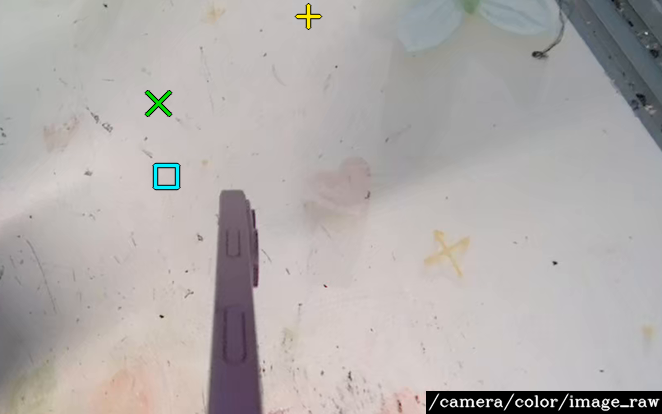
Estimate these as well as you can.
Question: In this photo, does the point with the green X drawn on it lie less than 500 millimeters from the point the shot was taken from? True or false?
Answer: true

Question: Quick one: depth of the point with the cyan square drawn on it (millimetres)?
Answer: 342 millimeters

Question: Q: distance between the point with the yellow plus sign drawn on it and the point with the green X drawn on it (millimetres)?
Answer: 111 millimeters

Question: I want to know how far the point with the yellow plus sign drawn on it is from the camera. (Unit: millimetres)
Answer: 369 millimeters

